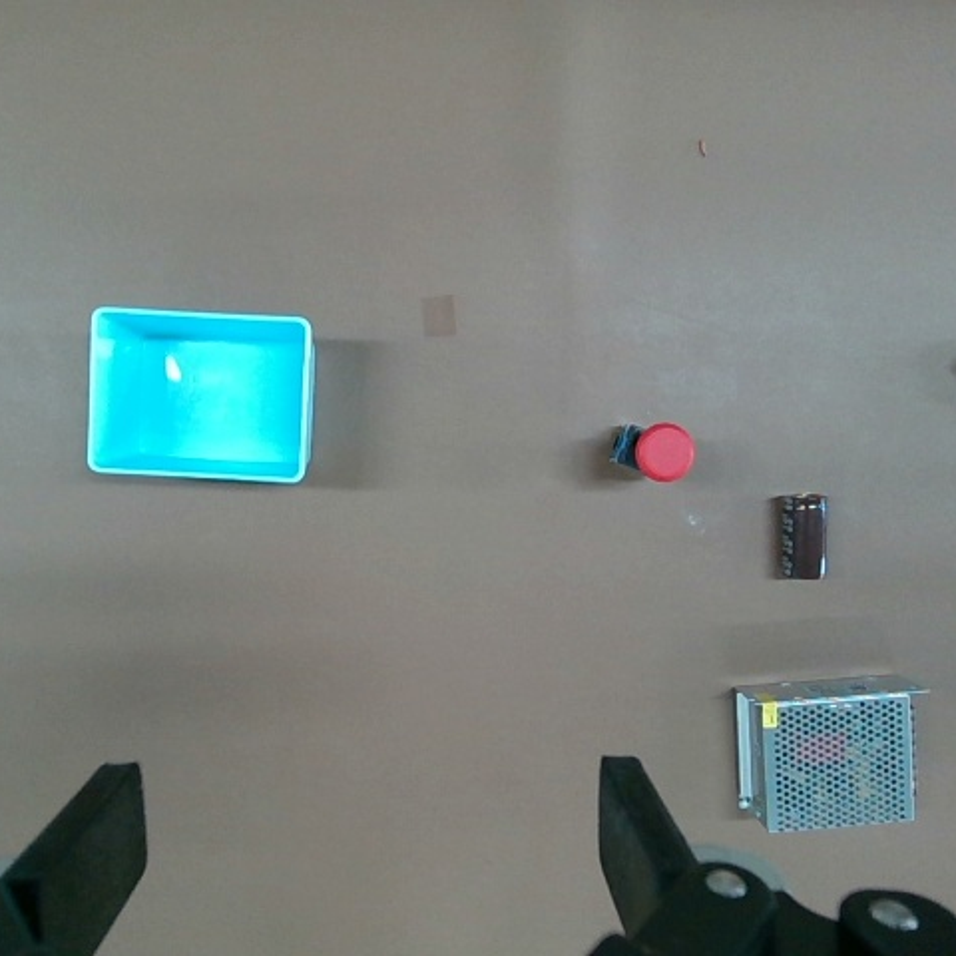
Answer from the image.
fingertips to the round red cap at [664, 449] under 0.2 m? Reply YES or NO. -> NO.
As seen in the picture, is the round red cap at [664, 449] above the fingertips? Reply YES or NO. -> YES.
